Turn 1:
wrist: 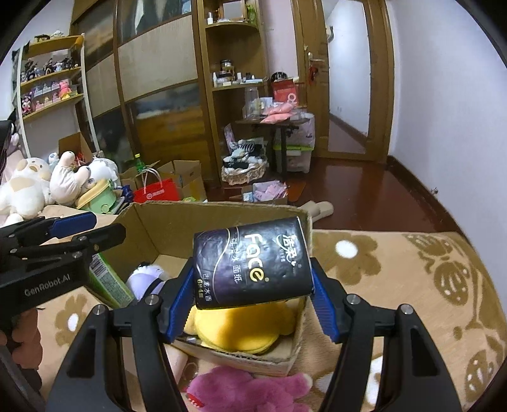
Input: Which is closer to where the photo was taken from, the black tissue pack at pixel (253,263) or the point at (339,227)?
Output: black tissue pack at pixel (253,263)
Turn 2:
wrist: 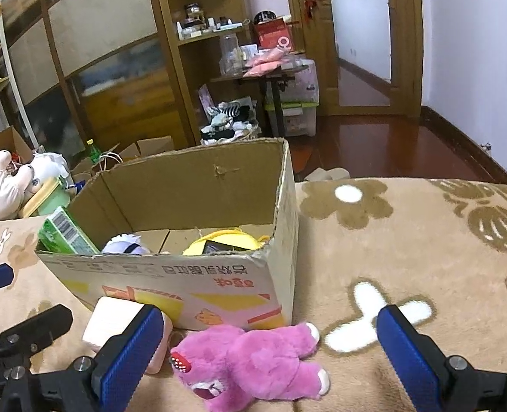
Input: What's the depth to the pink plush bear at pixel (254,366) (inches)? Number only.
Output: 5.9
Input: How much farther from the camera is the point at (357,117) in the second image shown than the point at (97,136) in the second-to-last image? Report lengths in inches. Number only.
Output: 19.8
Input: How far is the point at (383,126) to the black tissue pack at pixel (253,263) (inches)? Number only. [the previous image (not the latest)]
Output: 78.6
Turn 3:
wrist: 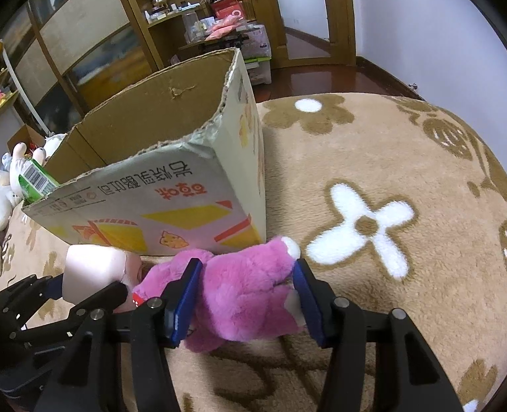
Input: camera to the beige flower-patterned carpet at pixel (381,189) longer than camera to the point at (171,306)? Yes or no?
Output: Yes.
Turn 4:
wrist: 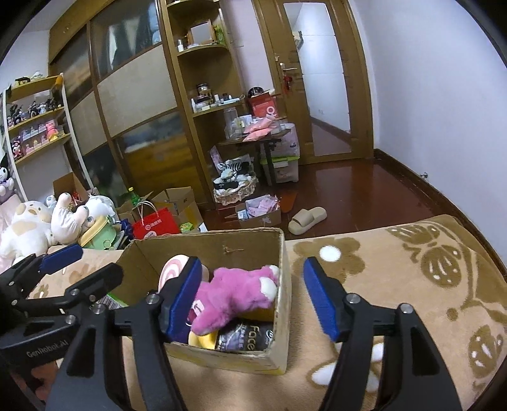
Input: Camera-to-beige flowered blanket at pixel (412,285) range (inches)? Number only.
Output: 7.7
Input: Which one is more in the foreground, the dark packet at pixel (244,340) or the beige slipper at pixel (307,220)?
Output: dark packet
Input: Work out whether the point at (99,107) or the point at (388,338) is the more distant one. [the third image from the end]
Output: point at (99,107)
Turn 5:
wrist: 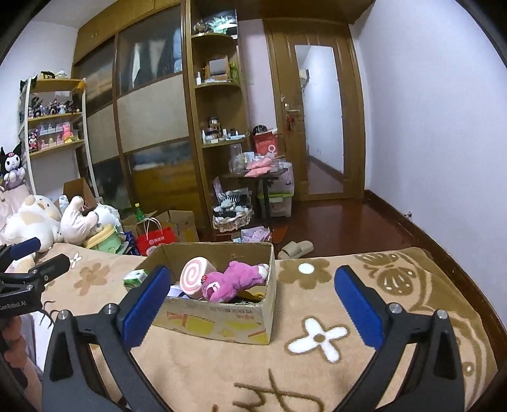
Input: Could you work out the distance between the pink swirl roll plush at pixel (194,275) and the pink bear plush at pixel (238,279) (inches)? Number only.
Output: 4.4
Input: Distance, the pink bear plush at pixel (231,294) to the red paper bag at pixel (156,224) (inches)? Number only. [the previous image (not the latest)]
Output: 35.4
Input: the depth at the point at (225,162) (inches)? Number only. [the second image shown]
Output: 10.7
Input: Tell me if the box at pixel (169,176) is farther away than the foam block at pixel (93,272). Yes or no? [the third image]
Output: No.
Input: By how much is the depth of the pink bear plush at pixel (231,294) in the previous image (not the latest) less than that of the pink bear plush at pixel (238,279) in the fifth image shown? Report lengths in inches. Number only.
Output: 4.4
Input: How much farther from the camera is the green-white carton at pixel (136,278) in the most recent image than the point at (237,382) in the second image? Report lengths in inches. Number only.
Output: 3.9
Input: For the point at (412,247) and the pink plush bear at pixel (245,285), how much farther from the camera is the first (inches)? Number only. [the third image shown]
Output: 0.8
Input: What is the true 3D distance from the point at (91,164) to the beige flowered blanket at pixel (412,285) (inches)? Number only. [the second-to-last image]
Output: 84.7
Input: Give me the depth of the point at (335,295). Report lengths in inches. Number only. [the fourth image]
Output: 3.1
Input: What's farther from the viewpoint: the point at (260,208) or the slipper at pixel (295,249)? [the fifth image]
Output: point at (260,208)
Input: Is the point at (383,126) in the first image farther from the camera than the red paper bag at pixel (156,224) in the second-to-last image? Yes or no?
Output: Yes.
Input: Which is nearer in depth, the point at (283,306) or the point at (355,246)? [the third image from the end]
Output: point at (283,306)
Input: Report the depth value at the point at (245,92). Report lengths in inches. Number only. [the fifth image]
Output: 53.4
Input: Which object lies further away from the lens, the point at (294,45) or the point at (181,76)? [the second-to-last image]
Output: point at (294,45)
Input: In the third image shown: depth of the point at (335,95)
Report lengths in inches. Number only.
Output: 9.8
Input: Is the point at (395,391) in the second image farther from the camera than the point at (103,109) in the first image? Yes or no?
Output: No.
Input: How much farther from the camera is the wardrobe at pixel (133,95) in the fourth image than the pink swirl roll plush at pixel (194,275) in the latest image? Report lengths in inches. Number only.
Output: 25.5
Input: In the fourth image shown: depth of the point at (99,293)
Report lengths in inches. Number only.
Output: 3.7
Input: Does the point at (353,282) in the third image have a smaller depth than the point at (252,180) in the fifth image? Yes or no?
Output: Yes.
